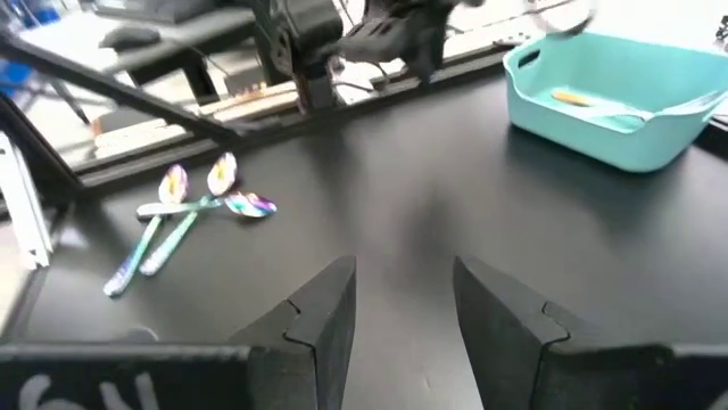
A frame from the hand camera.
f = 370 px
Could you tell me how far to the left or right the thin iridescent spoon at (173, 187) is from the fingers?

Left by 25.4 centimeters

How far forward is the thin iridescent spoon at (173, 187), measured from the fingertips along where the gripper points?

33.6 centimeters

